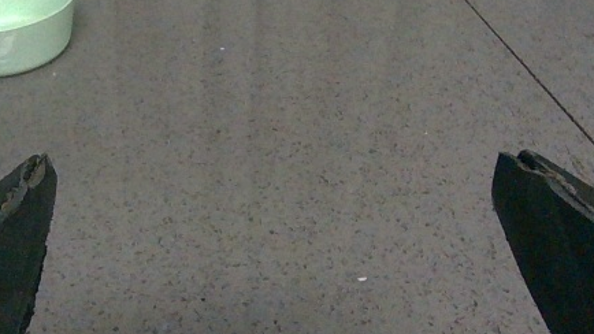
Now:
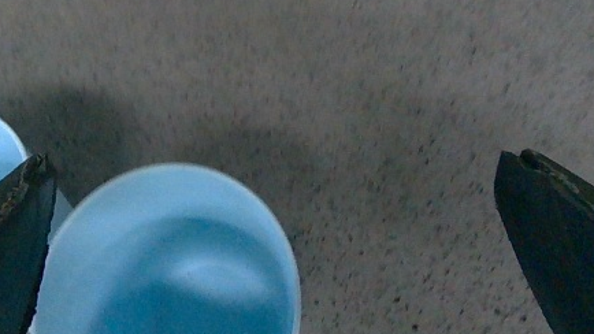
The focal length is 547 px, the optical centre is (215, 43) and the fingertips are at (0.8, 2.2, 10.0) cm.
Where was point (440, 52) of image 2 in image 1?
[143, 140]
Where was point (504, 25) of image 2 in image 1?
[190, 118]
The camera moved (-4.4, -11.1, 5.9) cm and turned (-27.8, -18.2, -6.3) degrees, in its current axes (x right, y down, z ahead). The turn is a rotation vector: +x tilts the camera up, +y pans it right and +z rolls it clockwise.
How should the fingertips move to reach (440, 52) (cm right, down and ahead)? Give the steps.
Same point in image 1: (143, 140)
Lens distortion: small
With the camera's turn undone = (143, 140) rotated by (27.8, 18.2, 6.3) degrees = (327, -133)
Shift in y = -133 - 52 = -185 px
Pixels from centre = -133 - 43 = -176 px
Depth = (focal length * move down - pixels from centre * move ahead) / shift = (547 * (-11.1) - (-176) * 5.9) / (-185) = (-6071.7 - (-1038.4)) / (-185) = -5033.3 / (-185) = 27.2 cm
Right of the camera = (x - centre x) * depth / focal length = (440 - 215) * 27.2 / 547 = 11.2 cm
Down from the camera = (y - centre y) * depth / focal length = (52 - 43) * 27.2 / 547 = 0.4 cm
Offset = (right, down, depth) - fingertips = (11.2, 0.4, 27.2) - (0.8, 2.2, 10.0) = (10.4, -1.8, 17.2) cm
Between the fingers? no
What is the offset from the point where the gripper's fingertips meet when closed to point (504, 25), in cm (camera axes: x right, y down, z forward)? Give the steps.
Same point in image 1: (190, 118)
Lens distortion: small
With the camera's turn undone = (190, 118) rotated by (27.8, 18.2, 6.3) degrees = (382, -153)
Shift in y = -153 - 25 = -178 px
Pixels from centre = -153 - 43 = -196 px
Depth = (focal length * move down - pixels from centre * move ahead) / shift = (547 * (-11.1) - (-196) * 5.9) / (-178) = (-6071.7 - (-1156.4)) / (-178) = -4915.3 / (-178) = 27.6 cm
Right of the camera = (x - centre x) * depth / focal length = (504 - 215) * 27.6 / 547 = 14.6 cm
Down from the camera = (y - centre y) * depth / focal length = (25 - 43) * 27.6 / 547 = -0.9 cm
Offset = (right, down, depth) - fingertips = (14.6, -0.9, 27.6) - (0.8, 2.2, 10.0) = (13.8, -3.1, 17.6) cm
Between the fingers? no
